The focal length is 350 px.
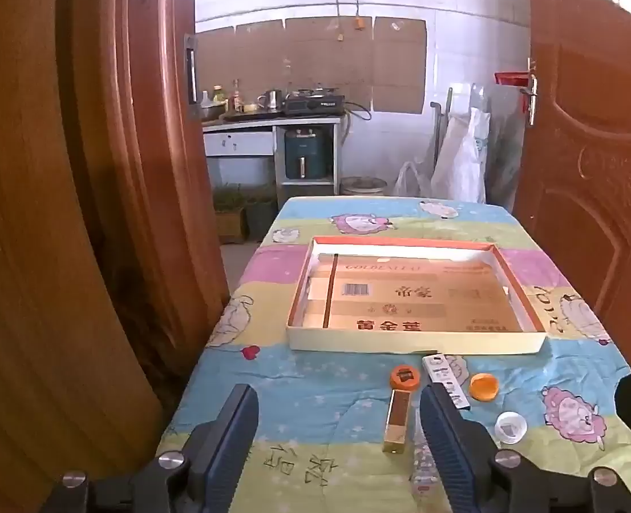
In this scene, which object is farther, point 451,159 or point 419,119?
point 419,119

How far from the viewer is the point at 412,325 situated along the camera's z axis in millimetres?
406

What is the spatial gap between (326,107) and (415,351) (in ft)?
5.18

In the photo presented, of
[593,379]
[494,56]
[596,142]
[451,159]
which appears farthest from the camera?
[494,56]

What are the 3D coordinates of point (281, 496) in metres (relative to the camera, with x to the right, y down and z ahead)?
(-0.030, 0.185, 0.227)

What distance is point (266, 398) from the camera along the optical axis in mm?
320

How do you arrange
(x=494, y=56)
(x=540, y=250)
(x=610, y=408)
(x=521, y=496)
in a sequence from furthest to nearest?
(x=494, y=56)
(x=540, y=250)
(x=610, y=408)
(x=521, y=496)

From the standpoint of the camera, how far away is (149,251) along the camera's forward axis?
315 millimetres

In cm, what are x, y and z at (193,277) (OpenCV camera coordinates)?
(-14.1, 2.2, 38.9)

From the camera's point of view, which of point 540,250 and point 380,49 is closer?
point 540,250

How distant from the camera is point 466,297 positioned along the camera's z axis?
1.455ft

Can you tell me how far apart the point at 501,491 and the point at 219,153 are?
6.543ft

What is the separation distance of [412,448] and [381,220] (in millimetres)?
508

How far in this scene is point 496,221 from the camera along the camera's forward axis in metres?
0.70

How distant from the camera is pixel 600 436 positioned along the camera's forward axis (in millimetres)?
228

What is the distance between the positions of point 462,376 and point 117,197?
15.14 inches

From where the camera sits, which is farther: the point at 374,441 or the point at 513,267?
the point at 513,267

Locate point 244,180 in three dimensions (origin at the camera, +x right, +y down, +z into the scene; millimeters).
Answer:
(-458, -491, 2199)

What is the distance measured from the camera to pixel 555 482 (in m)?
0.06

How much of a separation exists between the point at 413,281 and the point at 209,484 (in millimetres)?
445

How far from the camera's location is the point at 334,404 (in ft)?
1.02

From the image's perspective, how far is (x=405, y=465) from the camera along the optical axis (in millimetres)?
247

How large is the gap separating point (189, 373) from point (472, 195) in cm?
152.7
